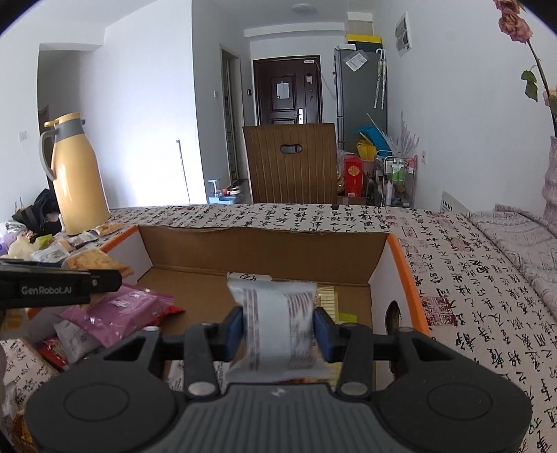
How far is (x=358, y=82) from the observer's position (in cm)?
226.3

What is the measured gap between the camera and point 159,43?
6.199 feet

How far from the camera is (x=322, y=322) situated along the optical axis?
0.350 feet

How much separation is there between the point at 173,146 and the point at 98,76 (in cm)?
161.5

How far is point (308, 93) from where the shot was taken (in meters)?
3.873

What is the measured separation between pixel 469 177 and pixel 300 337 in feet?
4.044

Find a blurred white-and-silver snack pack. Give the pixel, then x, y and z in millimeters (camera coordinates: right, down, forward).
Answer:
(278, 320), at (0, 32, 118)

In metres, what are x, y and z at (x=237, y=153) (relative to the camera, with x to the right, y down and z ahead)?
(-0.615, -1.443, 3.607)

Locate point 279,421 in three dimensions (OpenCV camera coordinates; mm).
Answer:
(0, 35, 45)

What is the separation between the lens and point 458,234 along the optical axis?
1.304ft

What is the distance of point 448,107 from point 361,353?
1.513 meters

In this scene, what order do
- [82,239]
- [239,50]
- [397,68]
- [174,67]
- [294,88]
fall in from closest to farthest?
[82,239]
[397,68]
[174,67]
[239,50]
[294,88]

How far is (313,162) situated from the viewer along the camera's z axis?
3.392 ft

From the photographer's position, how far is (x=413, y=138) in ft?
5.388

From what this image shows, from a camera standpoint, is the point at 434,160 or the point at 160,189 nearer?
the point at 434,160

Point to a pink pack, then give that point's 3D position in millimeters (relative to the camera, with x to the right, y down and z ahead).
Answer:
(115, 313), at (-133, 50, 176)

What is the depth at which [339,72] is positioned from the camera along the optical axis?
7.390 feet

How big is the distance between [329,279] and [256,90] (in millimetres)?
4706

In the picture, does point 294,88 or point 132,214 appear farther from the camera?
point 294,88
